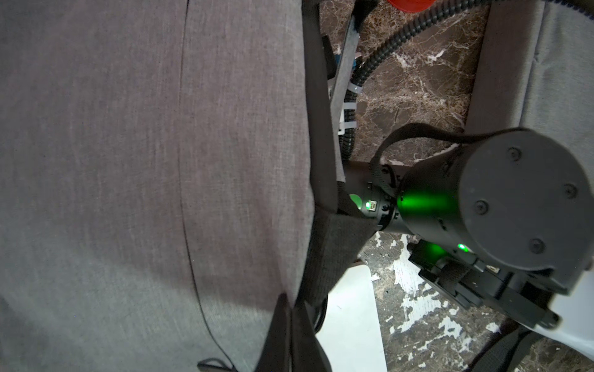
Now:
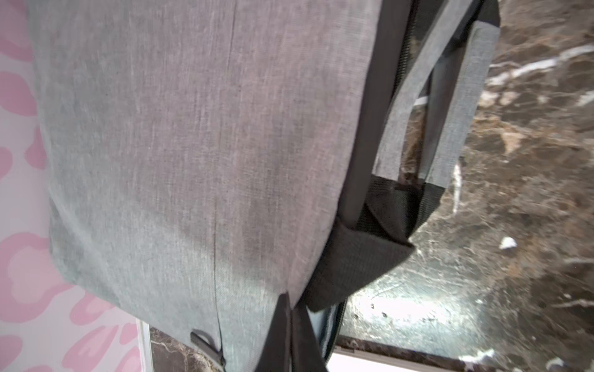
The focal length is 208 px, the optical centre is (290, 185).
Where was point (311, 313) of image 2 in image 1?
on the gripper
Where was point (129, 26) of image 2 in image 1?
out of view
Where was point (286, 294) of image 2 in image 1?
on the gripper
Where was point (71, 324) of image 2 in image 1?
out of view
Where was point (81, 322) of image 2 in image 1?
out of view
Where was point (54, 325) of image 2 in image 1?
out of view
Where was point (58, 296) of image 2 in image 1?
out of view
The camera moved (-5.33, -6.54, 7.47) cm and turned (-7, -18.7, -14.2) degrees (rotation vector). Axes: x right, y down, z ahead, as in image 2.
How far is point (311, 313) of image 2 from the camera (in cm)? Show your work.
Same point in image 1: it moves with the camera, so can't triangulate
Depth ~ 9.0 cm
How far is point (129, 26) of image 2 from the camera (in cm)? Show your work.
Same point in image 1: out of view, so can't triangulate
Depth ~ 12.4 cm
